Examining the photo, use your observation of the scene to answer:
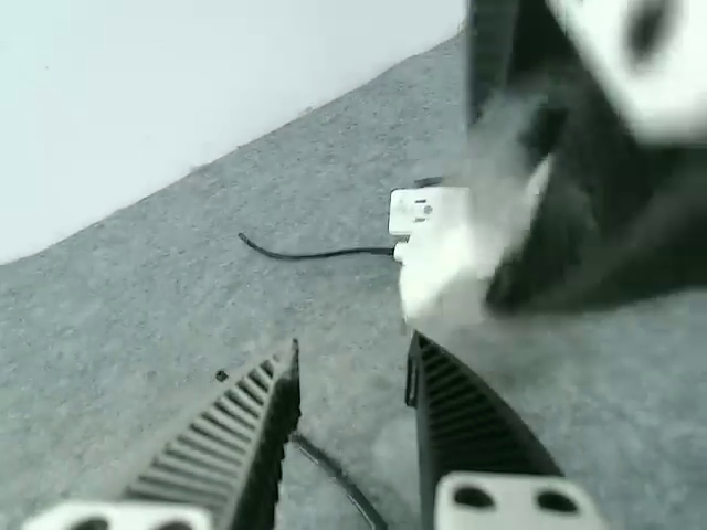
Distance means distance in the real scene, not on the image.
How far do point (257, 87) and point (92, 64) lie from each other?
0.13 metres

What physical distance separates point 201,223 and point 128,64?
5.19 inches

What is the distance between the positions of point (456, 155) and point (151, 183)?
0.26 metres

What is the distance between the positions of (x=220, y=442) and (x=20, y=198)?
39.3 cm

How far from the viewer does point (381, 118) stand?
42.4 cm

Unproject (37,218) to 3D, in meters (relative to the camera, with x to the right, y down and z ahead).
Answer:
(-0.254, -0.039, 0.404)

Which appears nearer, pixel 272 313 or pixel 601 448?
pixel 601 448

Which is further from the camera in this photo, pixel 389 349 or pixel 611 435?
pixel 389 349

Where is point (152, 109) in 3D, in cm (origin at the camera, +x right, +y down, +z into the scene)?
(-16.1, -12.7, 40.5)

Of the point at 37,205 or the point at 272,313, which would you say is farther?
the point at 37,205

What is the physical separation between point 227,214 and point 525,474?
0.34 meters

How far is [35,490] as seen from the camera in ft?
0.84

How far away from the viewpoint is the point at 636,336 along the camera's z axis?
0.23 meters

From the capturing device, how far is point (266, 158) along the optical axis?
0.43 meters

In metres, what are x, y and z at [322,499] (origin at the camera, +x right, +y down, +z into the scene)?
(-0.013, 0.100, 0.214)

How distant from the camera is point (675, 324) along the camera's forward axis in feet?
0.74

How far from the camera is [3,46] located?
0.34 metres

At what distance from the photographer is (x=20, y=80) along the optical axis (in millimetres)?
352

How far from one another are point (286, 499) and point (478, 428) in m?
0.15

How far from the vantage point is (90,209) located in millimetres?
420

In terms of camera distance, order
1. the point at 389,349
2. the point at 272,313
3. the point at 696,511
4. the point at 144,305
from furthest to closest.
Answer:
the point at 144,305 → the point at 272,313 → the point at 389,349 → the point at 696,511

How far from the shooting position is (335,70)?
462mm

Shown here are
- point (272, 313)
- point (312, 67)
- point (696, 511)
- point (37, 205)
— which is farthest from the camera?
point (312, 67)
